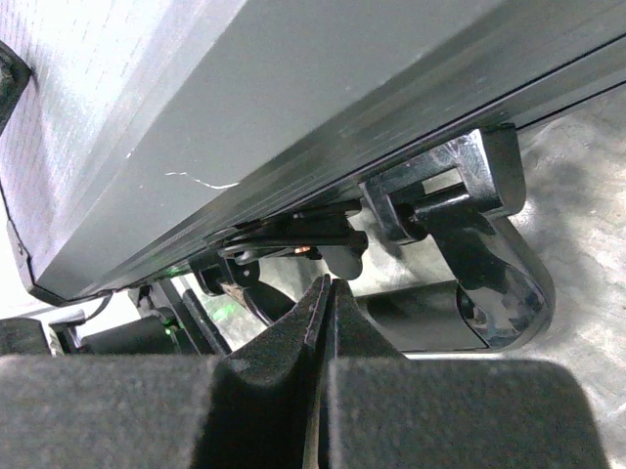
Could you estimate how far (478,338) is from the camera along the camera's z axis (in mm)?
123

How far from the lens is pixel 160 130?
2.59 inches

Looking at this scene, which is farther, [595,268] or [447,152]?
[595,268]

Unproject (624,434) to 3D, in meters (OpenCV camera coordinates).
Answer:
(0.089, 0.057, 0.113)

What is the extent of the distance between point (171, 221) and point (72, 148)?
0.035 meters

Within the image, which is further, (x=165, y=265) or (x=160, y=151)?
(x=165, y=265)

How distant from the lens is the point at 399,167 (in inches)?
3.90

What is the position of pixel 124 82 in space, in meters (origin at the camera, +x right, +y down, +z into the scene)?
(-0.031, -0.025, 0.072)

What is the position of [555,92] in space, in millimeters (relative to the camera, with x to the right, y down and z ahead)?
(43, -25, 72)

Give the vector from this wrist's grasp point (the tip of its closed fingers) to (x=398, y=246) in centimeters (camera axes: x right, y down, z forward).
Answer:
(2.7, -1.3, 1.5)

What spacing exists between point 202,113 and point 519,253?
3.21 inches

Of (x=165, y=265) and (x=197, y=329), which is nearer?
(x=165, y=265)

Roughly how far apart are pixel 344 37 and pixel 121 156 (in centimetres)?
5.2

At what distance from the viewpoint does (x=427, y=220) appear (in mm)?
103

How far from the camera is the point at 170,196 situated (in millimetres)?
82

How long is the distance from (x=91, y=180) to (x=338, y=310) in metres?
0.064

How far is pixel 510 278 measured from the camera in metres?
0.104

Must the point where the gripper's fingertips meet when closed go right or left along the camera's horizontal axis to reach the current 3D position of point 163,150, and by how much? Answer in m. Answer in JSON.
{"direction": "left", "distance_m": 0.030}

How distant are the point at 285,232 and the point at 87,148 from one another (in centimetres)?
5.7

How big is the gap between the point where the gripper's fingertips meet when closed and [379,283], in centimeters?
3.3

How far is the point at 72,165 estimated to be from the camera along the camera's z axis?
10.7 centimetres

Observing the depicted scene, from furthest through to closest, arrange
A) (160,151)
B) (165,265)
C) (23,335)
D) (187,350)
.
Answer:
(187,350), (23,335), (165,265), (160,151)

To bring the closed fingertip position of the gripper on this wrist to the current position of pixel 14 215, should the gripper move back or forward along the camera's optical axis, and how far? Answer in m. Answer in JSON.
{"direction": "forward", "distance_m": 0.054}

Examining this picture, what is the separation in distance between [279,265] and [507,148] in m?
0.155

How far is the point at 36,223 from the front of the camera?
16.2 cm

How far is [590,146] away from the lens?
10.6cm

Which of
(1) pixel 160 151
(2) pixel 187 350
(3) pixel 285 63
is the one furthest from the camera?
(2) pixel 187 350
